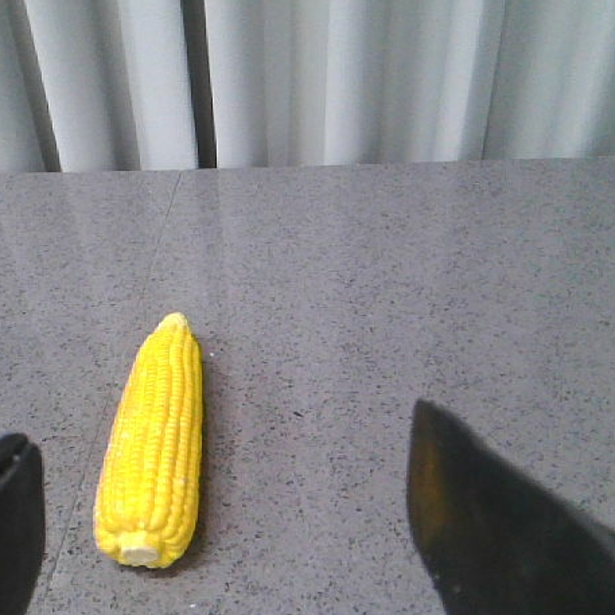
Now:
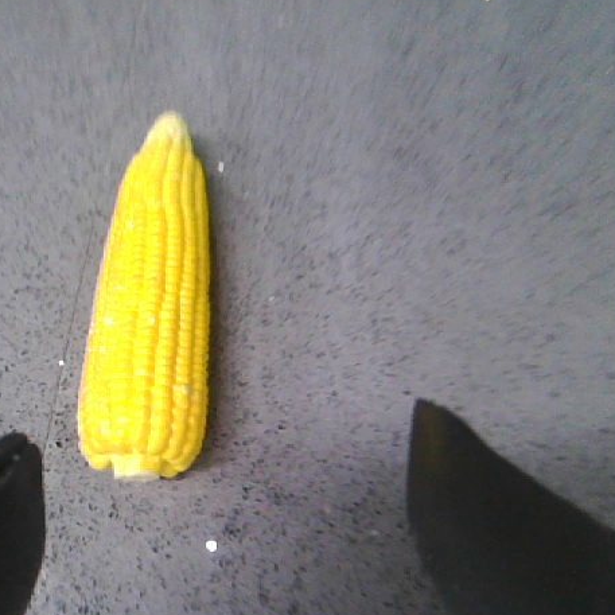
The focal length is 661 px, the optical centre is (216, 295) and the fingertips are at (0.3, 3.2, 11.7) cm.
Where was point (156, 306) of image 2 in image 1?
[162, 424]
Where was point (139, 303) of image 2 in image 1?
[149, 421]
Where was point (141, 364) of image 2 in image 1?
[149, 460]
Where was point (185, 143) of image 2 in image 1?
[186, 329]
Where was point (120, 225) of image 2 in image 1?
[136, 376]
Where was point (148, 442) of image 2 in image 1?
[152, 515]
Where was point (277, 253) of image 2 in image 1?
[255, 412]
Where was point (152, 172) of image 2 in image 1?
[162, 342]
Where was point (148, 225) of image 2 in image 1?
[158, 373]
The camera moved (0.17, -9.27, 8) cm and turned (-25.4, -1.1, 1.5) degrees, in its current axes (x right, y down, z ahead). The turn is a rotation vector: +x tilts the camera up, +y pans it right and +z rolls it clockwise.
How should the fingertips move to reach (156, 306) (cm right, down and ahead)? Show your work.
Match in image 1: (162, 424)
Lens distortion: small
With the camera's turn undone = (162, 424) rotated by (25.4, 1.1, -1.5) degrees = (174, 127)
Disparity in y = 127 - 306 = -179 px
Pixels from centre = 127 - 295 = -168 px
Depth = (focal length · move down - pixels from centre · move ahead) / disparity = (661 · (-9.27) - (-168) · 8) / (-179) = (-6127.47 - (-1344)) / (-179) = -4783.47 / (-179) = 26.7 cm
Right of the camera = (x - centre x) · depth / focal length = (156 - 216) · 26.7 / 661 = -2.4 cm
Down from the camera = (y - centre y) · depth / focal length = (306 - 295) · 26.7 / 661 = 0.4 cm
From the fingertips = (right, down, depth) - fingertips = (-2.4, 0.4, 26.7) - (0.3, 3.2, 11.7) = (-2.7, -2.8, 15.0) cm
Is that point where the fingertips would close? no
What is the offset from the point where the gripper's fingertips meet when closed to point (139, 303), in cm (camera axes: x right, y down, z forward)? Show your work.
Match in image 1: (149, 421)
Lens distortion: small
With the camera's turn undone = (149, 421) rotated by (25.4, 1.1, -1.5) degrees = (161, 124)
Disparity in y = 124 - 303 = -179 px
Pixels from centre = 124 - 295 = -171 px
Depth = (focal length · move down - pixels from centre · move ahead) / disparity = (661 · (-9.27) - (-171) · 8) / (-179) = (-6127.47 - (-1368)) / (-179) = -4759.47 / (-179) = 26.6 cm
Right of the camera = (x - centre x) · depth / focal length = (139 - 216) · 26.6 / 661 = -3.1 cm
Down from the camera = (y - centre y) · depth / focal length = (303 - 295) · 26.6 / 661 = 0.3 cm
From the fingertips = (right, down, depth) - fingertips = (-3.1, 0.3, 26.6) - (0.3, 3.2, 11.7) = (-3.4, -2.9, 14.9) cm
Is that point where the fingertips would close? no
